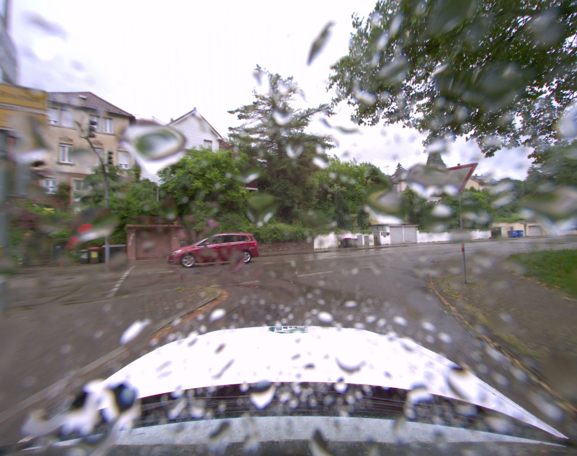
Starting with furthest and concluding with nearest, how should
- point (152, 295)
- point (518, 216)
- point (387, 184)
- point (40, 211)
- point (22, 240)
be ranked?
1. point (518, 216)
2. point (387, 184)
3. point (40, 211)
4. point (22, 240)
5. point (152, 295)

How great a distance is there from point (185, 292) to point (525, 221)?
214 ft

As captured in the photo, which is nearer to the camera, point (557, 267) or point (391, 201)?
point (557, 267)

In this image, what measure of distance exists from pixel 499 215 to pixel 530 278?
181 ft

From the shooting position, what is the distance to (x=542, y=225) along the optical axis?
52486mm

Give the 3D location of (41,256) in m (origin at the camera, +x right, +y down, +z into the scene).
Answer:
(-15.77, 1.80, 15.23)

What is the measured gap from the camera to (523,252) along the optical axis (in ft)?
37.3

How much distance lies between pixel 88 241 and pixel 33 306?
1323 cm

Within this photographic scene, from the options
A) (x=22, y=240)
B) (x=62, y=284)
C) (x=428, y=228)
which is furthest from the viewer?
(x=428, y=228)

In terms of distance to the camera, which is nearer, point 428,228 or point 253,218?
point 253,218

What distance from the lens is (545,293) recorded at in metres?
5.37

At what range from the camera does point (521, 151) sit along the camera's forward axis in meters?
5.98

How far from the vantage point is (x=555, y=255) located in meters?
9.22

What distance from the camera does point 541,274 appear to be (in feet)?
22.1

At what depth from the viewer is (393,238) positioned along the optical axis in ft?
100

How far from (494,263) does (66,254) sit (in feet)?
75.5

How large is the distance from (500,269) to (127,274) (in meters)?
13.4

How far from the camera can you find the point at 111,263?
16.0m

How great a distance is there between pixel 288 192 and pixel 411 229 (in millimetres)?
17374

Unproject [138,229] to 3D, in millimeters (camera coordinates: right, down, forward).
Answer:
(-10584, 127, 17012)

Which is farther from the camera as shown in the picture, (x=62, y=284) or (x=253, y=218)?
(x=253, y=218)

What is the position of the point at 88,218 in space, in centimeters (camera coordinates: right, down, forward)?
(-1330, -62, 1596)

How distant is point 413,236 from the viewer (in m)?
32.3
